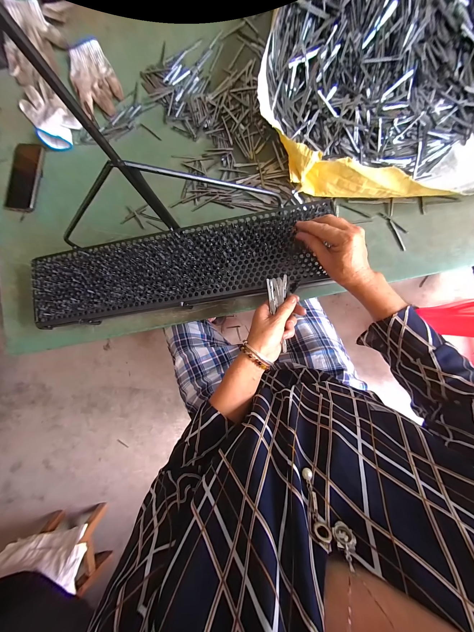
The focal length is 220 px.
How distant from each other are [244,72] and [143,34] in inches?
10.78

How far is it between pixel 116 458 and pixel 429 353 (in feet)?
4.628

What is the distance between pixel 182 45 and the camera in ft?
1.657

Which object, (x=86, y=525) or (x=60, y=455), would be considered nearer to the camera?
(x=86, y=525)

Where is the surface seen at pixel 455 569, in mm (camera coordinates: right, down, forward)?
(147, 170, 145)

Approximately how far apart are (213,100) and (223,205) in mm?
245

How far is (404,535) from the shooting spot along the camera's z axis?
166 millimetres

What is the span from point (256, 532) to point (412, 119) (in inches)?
26.98

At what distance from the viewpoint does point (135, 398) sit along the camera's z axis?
3.732 ft

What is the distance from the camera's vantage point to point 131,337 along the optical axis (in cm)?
110.4

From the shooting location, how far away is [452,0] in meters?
0.392

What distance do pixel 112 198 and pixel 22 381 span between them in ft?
4.208

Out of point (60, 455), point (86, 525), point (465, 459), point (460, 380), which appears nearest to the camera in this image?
point (465, 459)

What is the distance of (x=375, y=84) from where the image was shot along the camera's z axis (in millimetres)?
415

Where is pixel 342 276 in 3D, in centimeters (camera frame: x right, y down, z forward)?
(15.7, -5.9, 32.2)

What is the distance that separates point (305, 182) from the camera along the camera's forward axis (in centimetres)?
43.6

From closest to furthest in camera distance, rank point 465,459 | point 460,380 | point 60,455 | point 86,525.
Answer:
point 465,459
point 460,380
point 86,525
point 60,455

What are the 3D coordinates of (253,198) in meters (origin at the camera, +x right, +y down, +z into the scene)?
(0.037, -0.260, 0.477)

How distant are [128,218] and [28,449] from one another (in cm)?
151.4

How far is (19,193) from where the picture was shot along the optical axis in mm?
518

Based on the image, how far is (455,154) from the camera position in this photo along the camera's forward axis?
42.7 centimetres

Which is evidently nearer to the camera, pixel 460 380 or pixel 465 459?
pixel 465 459

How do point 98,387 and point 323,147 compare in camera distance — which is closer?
point 323,147
